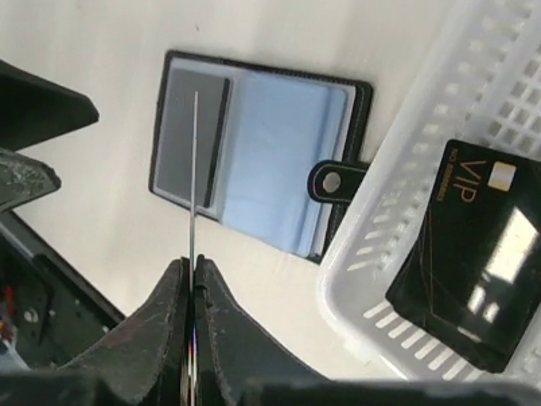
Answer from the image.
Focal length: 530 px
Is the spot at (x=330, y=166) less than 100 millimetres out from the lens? No.
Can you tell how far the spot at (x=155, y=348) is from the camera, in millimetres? 82
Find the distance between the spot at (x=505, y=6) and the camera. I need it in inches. 8.9
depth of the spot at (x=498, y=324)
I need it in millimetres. 247
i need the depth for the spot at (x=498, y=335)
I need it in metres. 0.247
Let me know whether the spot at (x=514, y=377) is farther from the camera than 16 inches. No.
